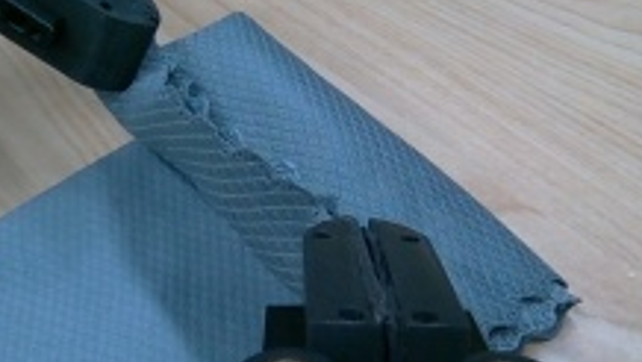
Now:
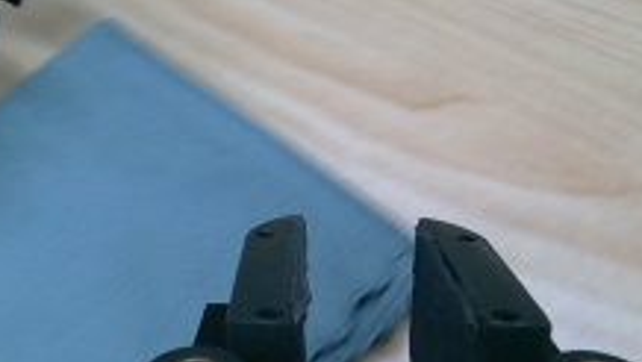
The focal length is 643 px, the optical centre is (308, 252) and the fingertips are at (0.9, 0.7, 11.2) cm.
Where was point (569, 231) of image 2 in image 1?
out of view
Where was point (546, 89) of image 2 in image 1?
[609, 209]
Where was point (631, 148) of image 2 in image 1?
out of view
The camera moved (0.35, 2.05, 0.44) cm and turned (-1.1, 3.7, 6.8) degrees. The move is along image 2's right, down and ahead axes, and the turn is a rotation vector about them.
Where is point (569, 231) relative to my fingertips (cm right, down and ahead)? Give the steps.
Same point in image 1: out of view, so can't triangulate
Depth ≈ 14.9 cm
Right of the camera = (x - centre x) × depth / focal length = (569 - 308) × 14.9 / 643 = 6.0 cm
Down from the camera = (y - centre y) × depth / focal length = (231 - 252) × 14.9 / 643 = -0.5 cm
From the fingertips = (right, down, depth) - fingertips = (6.0, -0.5, 14.9) - (0.9, 0.7, 11.2) = (5.1, -1.2, 3.7) cm
Is that point where the fingertips would close? no
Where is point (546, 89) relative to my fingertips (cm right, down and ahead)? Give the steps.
Same point in image 1: (609, 209)
Lens distortion: small
Without the rotation = (609, 209) rotated by (1.1, -3.7, -6.8) degrees = (553, 166)
Parallax in y = 166 - 89 = 77 px
Pixels from centre = 166 - 252 = -86 px
Depth = (focal length × move down - pixels from centre × move ahead) / parallax = (643 × 2.05 - (-86) × 0.44) / 77 = (1318.15 - (-37.84)) / 77 = 1355.99 / 77 = 17.6 cm
Right of the camera = (x - centre x) × depth / focal length = (546 - 308) × 17.6 / 643 = 6.5 cm
Down from the camera = (y - centre y) × depth / focal length = (89 - 252) × 17.6 / 643 = -4.5 cm
From the fingertips = (right, down, depth) - fingertips = (6.5, -4.5, 17.6) - (0.9, 0.7, 11.2) = (5.6, -5.2, 6.4) cm
Is that point where the fingertips would close? no
